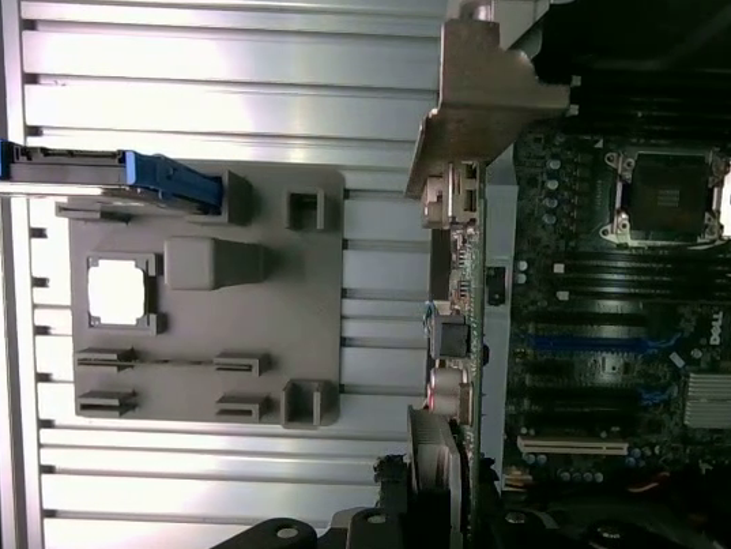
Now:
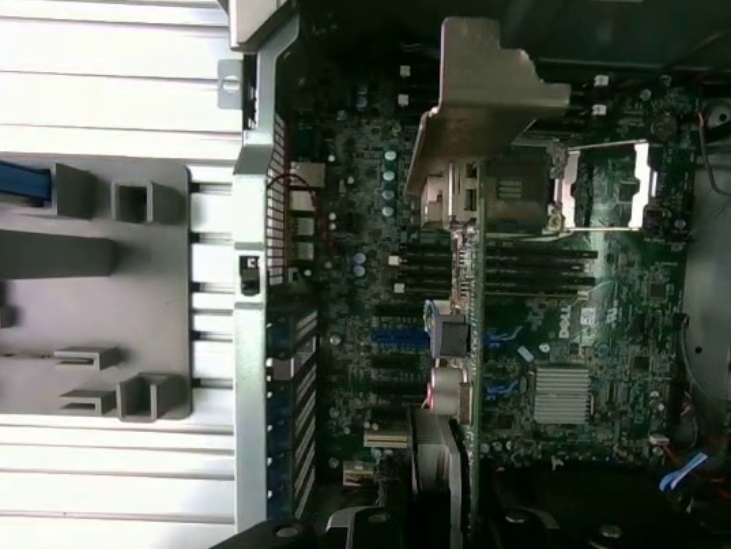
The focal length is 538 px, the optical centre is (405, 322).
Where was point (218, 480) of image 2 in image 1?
[363, 485]
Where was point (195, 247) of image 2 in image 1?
[347, 253]
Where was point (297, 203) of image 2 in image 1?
hidden
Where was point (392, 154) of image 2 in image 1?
[557, 163]
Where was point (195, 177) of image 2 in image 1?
[348, 184]
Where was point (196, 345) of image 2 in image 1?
[346, 351]
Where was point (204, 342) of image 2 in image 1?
[353, 348]
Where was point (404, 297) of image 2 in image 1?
[563, 304]
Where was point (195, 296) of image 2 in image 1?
[345, 302]
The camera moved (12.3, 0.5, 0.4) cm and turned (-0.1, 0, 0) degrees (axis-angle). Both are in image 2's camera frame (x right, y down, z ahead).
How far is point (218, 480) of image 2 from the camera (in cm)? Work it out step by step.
Match in image 1: (363, 485)
Lens distortion: small
Without the rotation = (363, 485) rotated by (0.1, 0, 0) degrees = (363, 484)
Disparity in x = 363 - 218 = 145 px
Pixels from centre = 363 - 405 = -42 px
Depth = (focal length * move right - pixels from centre * move ahead) / disparity = (538 * 12.3 - (-42) * 0.4) / 145 = (6617.4 - (-16.8)) / 145 = 6634.2 / 145 = 45.8 cm
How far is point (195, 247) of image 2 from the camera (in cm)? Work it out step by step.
Match in image 1: (347, 253)
Lens distortion: small
Without the rotation = (347, 253) rotated by (0.1, 0, 0) degrees = (347, 252)
Disparity in x = 347 - 195 = 152 px
Pixels from centre = 347 - 405 = -58 px
Depth = (focal length * move right - pixels from centre * move ahead) / disparity = (538 * 12.3 - (-58) * 0.4) / 152 = (6617.4 - (-23.2)) / 152 = 6640.6 / 152 = 43.7 cm
